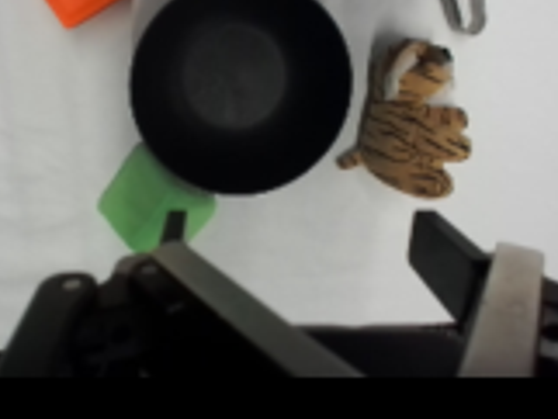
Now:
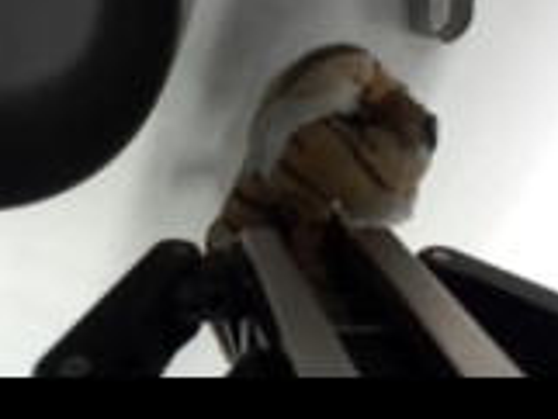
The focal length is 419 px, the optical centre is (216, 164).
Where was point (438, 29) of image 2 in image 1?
[467, 25]
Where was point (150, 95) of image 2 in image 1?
[341, 112]
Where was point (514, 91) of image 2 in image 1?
[520, 44]
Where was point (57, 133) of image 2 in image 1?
[282, 143]
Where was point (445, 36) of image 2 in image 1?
[472, 30]
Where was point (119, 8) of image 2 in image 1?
[296, 72]
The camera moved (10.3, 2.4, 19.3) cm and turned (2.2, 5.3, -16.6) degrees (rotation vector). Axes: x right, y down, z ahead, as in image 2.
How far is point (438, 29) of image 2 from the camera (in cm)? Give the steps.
Match in image 1: (467, 25)
Lens distortion: small
Without the rotation = (467, 25) rotated by (-2.2, -5.3, 16.6) degrees = (440, 116)
Disparity in y = 116 − 29 = 87 px
Pixels from centre = 116 − 164 = -48 px
Depth = (focal length × move down − pixels from centre × move ahead) / disparity = (419 × 2.4 − (-48) × 19.3) / 87 = (1005.6 − (-926.4)) / 87 = 1932 / 87 = 22.2 cm
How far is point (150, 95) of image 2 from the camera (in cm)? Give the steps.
Match in image 1: (341, 112)
Lens distortion: small
Without the rotation = (341, 112) rotated by (-2.2, -5.3, 16.6) degrees = (307, 160)
Disparity in x = 307 − 150 = 157 px
Pixels from centre = 307 − 216 = 91 px
Depth = (focal length × move right − pixels from centre × move ahead) / disparity = (419 × 10.3 − 91 × 19.3) / 157 = (4315.7 − 1756.3) / 157 = 2559.4 / 157 = 16.3 cm
